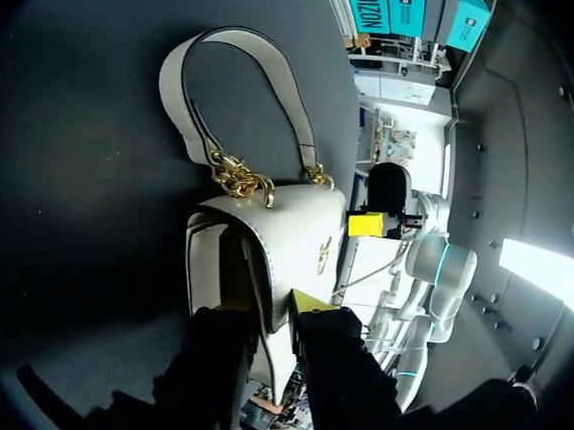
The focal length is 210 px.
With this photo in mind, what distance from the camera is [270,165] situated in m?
0.166

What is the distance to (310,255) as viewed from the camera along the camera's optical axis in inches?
5.07

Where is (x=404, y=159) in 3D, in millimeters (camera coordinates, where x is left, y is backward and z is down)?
(-2950, -4610, -1382)

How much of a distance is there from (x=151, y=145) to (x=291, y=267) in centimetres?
8.6

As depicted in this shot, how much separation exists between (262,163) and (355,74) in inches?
163.25

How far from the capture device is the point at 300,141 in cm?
20.0

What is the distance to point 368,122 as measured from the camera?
4368 mm

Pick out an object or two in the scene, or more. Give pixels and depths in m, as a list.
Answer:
- bag (290, 238): 0.104 m

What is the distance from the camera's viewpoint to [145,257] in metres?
0.076

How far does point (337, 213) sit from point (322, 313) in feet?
0.413

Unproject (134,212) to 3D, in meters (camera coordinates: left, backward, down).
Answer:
(0.060, -0.069, -0.001)

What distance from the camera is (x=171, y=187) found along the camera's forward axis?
3.34 inches

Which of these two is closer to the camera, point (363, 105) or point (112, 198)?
point (112, 198)

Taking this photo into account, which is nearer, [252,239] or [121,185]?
[121,185]

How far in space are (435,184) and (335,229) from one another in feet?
18.454

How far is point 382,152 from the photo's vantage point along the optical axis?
4707 mm

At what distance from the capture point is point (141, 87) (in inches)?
2.22

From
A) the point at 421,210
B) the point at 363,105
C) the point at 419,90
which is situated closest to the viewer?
the point at 421,210
